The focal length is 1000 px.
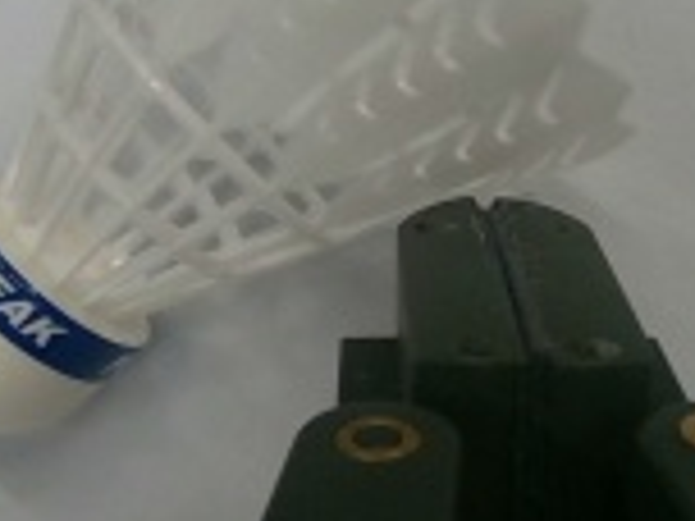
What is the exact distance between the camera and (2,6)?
14.5cm

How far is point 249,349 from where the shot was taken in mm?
125

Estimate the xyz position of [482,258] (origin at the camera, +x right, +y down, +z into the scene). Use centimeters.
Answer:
(1.3, 0.0, 9.7)

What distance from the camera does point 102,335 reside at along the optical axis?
11.1 cm

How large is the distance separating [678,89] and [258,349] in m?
0.066

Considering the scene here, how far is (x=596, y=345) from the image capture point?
81 millimetres

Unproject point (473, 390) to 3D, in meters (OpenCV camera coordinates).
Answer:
(0.010, 0.011, 0.080)

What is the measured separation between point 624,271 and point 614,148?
1.7 cm

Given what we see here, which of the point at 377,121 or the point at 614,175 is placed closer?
the point at 377,121

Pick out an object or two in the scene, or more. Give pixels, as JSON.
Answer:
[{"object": "shuttlecock", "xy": [203, 148]}]

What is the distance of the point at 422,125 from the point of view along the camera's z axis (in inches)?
3.93

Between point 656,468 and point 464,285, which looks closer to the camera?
point 656,468

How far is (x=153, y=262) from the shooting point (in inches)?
4.43

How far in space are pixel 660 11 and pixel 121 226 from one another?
79mm

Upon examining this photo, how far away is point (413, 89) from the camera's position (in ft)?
0.324

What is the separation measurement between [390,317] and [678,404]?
0.047 meters

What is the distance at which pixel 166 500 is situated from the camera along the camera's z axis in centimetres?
12.0
